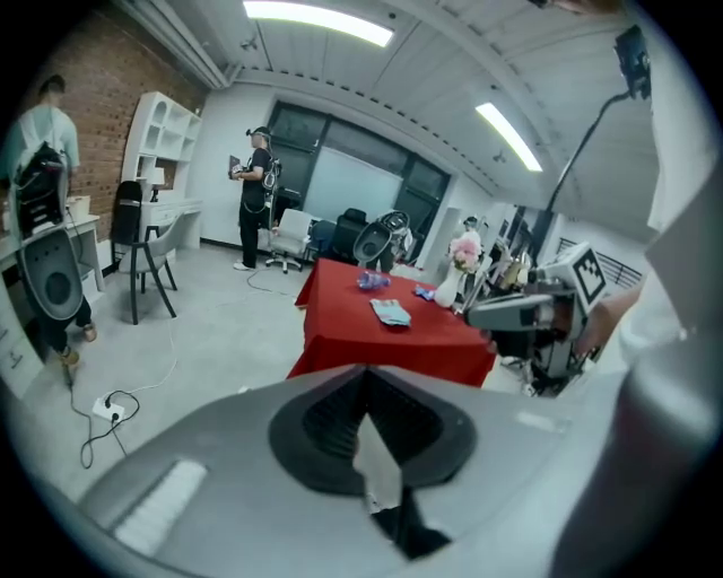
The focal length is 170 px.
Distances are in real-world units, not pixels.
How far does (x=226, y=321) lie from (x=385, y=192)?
126.61 inches

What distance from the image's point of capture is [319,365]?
39.2 cm

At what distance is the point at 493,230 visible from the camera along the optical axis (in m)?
3.515

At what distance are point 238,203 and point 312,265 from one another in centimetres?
158.4

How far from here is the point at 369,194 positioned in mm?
3008

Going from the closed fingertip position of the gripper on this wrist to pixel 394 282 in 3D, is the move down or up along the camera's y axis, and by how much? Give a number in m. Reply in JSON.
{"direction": "up", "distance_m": 0.048}

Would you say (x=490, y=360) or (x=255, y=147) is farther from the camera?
(x=255, y=147)

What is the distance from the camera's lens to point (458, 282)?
2.633ft

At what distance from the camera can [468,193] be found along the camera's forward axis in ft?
10.395

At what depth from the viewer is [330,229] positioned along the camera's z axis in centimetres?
261.2

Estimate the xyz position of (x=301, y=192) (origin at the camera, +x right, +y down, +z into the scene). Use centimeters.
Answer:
(-108.2, -155.7, 266.8)

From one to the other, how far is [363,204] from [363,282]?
2.788 metres

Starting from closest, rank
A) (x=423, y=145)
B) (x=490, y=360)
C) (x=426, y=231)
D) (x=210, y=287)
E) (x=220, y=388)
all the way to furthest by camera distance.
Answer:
(x=490, y=360) → (x=220, y=388) → (x=210, y=287) → (x=423, y=145) → (x=426, y=231)

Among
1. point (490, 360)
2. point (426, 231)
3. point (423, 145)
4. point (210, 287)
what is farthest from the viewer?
point (426, 231)

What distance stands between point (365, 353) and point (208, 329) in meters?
1.354

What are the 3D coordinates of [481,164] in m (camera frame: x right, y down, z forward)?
(2.361, -2.351, 2.585)

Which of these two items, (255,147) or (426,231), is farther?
(426,231)

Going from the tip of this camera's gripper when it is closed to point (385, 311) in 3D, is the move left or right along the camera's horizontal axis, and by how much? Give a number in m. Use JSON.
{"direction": "right", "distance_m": 0.069}

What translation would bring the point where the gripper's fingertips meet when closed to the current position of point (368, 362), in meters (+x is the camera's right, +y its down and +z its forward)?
(0.007, 0.168, 0.326)

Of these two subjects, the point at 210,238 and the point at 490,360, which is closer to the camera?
the point at 490,360

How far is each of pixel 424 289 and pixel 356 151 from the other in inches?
117.72

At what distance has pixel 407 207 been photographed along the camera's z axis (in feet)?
10.790

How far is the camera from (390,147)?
8.963 feet

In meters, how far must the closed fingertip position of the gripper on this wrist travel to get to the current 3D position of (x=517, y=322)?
0.165

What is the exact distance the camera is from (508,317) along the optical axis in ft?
0.498

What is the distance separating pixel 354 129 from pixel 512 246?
535.3 centimetres

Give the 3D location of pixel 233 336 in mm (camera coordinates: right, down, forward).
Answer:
(-992, 423, 1082)
